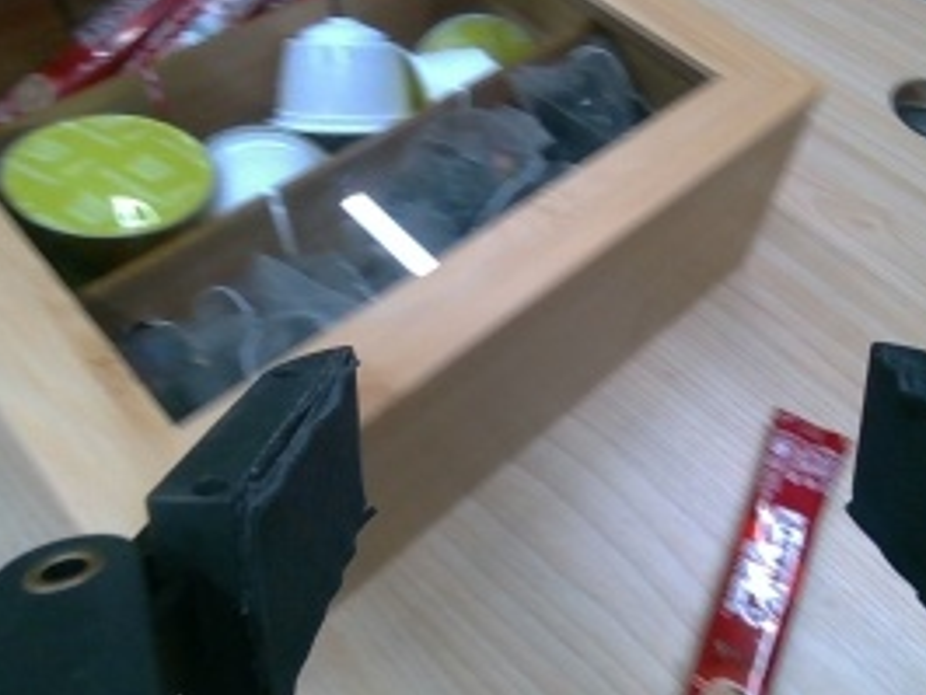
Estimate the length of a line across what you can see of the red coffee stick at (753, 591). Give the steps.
True span ~ 2.0 cm
Opposite edges: (723, 582), (790, 603)
Span in the image = sqrt((790 - 723)**2 + (603 - 582)**2) = 70 px
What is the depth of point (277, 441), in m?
0.07
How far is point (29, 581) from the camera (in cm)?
6.0
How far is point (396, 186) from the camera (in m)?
0.23
